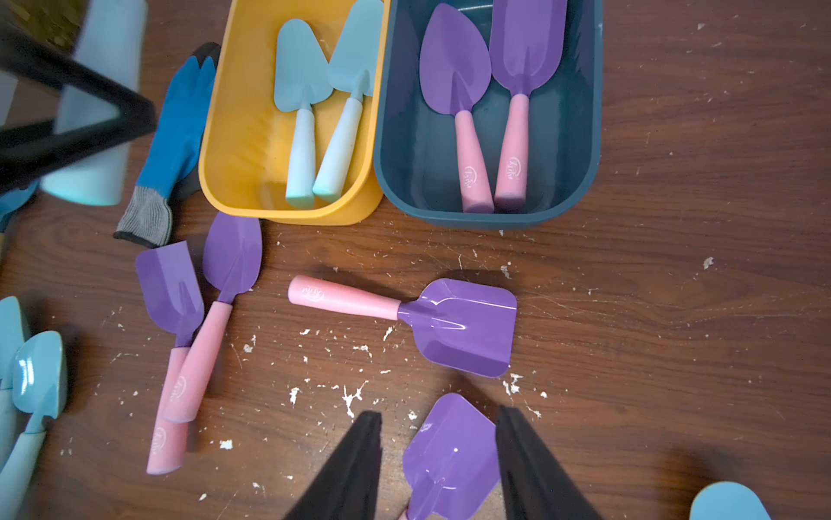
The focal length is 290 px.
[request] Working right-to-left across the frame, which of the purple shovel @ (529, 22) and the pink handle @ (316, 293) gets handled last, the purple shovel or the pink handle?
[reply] The pink handle.
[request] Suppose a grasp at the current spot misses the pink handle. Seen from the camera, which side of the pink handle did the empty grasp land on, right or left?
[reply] Right.
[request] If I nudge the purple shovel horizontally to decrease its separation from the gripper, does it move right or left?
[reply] Left.
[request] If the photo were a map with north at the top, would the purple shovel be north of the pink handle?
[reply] Yes.
